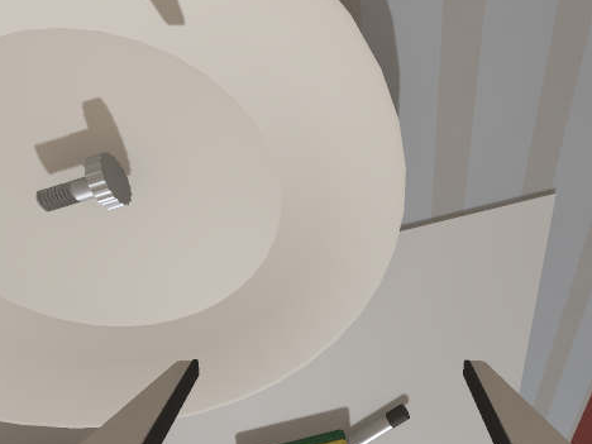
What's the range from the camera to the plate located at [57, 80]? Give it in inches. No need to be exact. 6 in
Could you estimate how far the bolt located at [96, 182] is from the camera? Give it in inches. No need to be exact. 6 in
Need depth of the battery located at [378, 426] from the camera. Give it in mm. 278 mm
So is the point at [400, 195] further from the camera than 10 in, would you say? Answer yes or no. No
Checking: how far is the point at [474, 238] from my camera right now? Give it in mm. 211 mm
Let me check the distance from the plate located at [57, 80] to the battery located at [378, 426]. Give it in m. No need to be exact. 0.26 m
